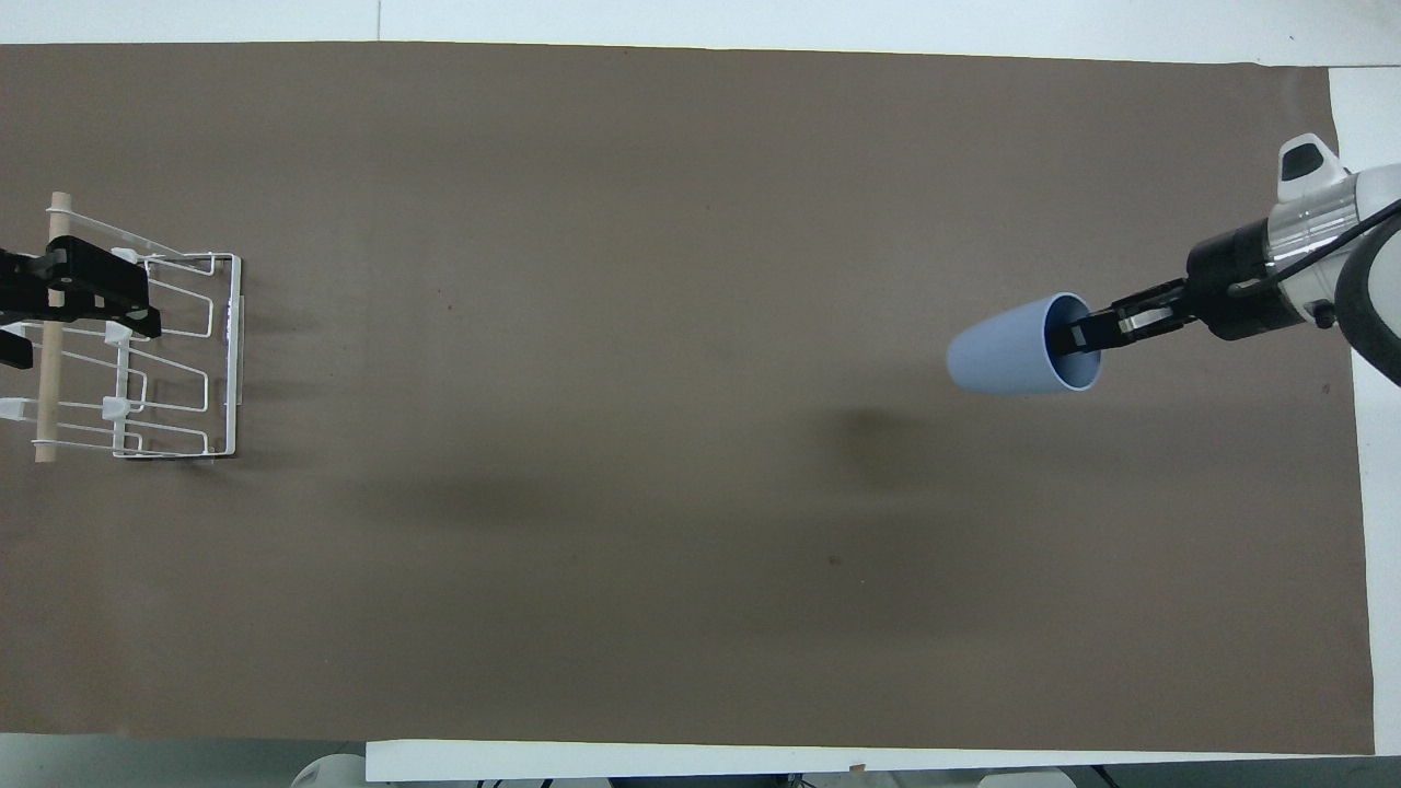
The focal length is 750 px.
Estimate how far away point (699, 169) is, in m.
0.88
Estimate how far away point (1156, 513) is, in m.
0.84
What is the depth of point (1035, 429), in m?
0.85
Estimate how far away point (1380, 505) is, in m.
0.84
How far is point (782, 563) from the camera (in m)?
0.84
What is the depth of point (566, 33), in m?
0.89
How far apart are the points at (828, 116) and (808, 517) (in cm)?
47.1
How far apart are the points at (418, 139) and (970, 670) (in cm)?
87.5
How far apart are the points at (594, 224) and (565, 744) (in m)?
0.59
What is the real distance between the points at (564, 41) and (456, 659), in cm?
72.3
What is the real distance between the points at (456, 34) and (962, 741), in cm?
99.7
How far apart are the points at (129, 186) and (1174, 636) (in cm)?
130.6
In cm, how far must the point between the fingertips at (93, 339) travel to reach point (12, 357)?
4.7
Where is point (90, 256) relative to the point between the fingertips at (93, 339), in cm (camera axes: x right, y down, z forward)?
6.3, -4.5, -7.9
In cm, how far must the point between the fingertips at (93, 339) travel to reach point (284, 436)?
32.3
